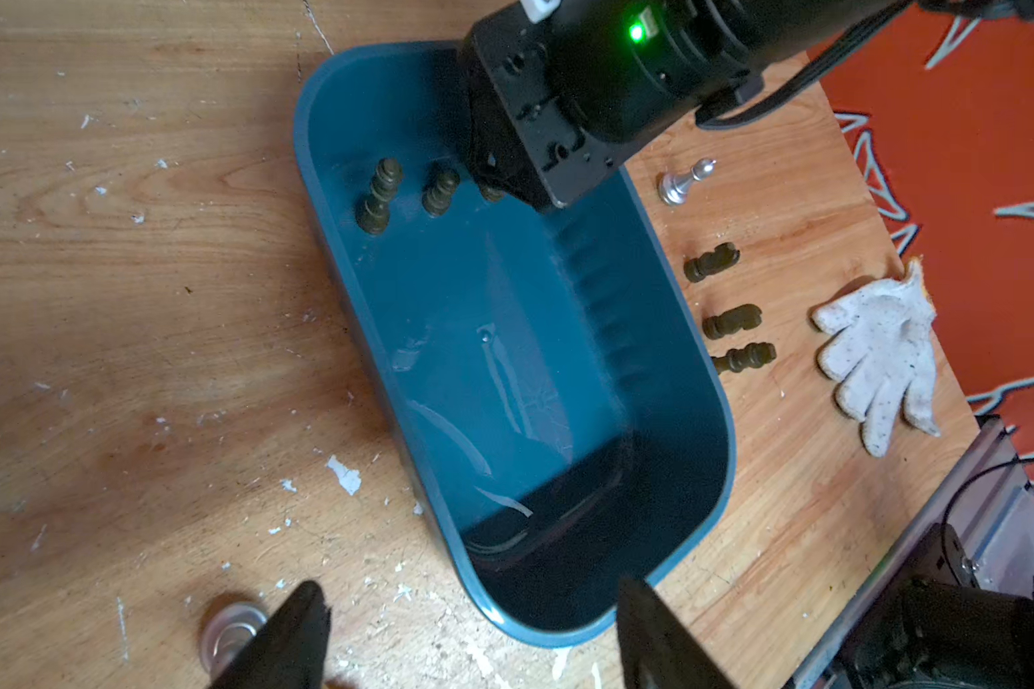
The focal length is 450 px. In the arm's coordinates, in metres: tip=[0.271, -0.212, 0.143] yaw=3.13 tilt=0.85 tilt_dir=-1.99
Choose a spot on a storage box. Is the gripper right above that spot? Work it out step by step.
Storage box: pixel (511, 374)
Where the gripper would land: (352, 543)
Error right in the image ≈ 0.083 m
Error up in the image ≈ 0.081 m
Image right, in the arm's axes = (cos(yaw), sin(yaw)) = (cos(3.13), sin(3.13)) = (-1.000, 0.012)
Image up, in the arm's axes = (-sin(yaw), cos(yaw)) = (-0.012, -1.000)
Move = error right × image right + error up × image up = 0.083 × (-1.000, 0.012) + 0.081 × (-0.012, -1.000) = (-0.084, -0.080) m
Goal = tip + move = (0.271, -0.212) + (-0.084, -0.080) = (0.187, -0.292) m
Distance to move = √((-0.084)² + (-0.080)²) = 0.116 m
Lined up (within 0.02 m)? 0.116 ≥ 0.02, so no
